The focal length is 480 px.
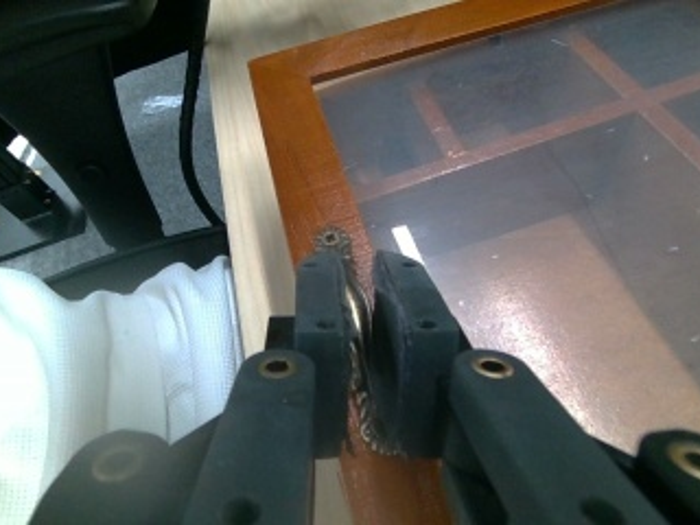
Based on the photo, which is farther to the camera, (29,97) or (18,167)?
(18,167)

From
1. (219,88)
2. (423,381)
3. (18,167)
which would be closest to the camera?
(423,381)

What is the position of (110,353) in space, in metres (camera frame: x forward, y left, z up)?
(0.286, 0.150, -0.057)

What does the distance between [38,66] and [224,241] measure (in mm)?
190

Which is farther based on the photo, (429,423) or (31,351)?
(31,351)

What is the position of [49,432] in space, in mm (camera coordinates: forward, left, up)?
(222, 148, -83)

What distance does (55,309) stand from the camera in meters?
0.280

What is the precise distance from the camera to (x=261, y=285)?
22.5cm

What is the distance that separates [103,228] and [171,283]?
19.3 centimetres

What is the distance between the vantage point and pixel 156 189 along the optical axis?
1.324 m

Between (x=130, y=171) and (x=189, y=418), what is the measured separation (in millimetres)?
265

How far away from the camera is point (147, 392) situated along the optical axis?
275 millimetres

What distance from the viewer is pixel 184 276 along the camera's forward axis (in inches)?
12.92

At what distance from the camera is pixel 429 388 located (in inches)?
3.06

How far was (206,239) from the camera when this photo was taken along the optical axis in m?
0.426

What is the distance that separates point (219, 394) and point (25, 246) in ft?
4.236

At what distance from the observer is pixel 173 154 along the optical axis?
1.395 meters
